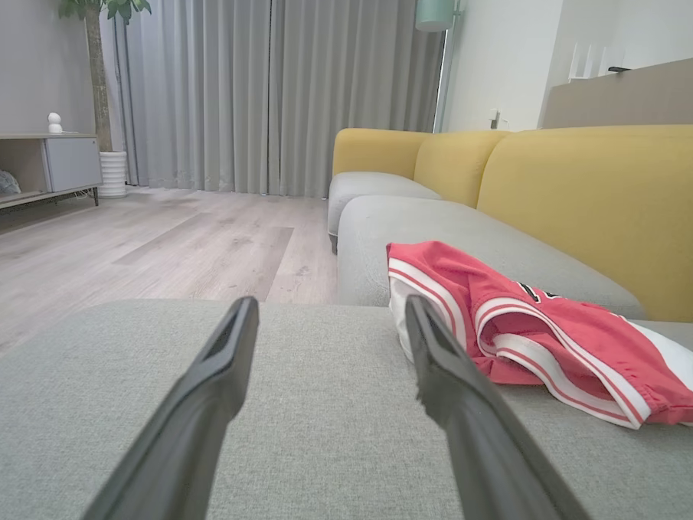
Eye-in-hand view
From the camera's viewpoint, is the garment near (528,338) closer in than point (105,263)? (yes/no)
Yes
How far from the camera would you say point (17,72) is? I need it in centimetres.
222.7 centimetres
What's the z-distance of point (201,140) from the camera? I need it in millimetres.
3535 millimetres
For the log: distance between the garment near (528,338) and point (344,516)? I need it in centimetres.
20.3 centimetres
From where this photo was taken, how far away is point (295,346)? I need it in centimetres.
37.3 centimetres
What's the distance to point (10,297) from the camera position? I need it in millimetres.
1209 millimetres
